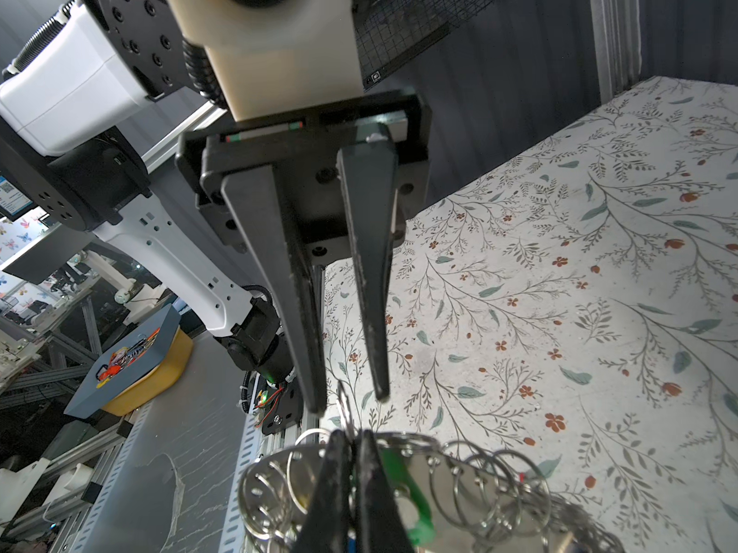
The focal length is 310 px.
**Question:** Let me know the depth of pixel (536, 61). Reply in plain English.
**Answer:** In this image, the depth of pixel (536, 61) is roughly 0.614 m.

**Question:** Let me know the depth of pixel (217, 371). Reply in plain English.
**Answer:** In this image, the depth of pixel (217, 371) is roughly 0.662 m.

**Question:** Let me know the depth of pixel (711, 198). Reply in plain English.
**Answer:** In this image, the depth of pixel (711, 198) is roughly 0.371 m.

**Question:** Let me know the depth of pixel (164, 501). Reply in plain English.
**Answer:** In this image, the depth of pixel (164, 501) is roughly 0.485 m.

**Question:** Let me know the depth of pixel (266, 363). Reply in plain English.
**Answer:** In this image, the depth of pixel (266, 363) is roughly 0.484 m.

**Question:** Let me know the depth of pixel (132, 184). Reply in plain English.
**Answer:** In this image, the depth of pixel (132, 184) is roughly 0.340 m.

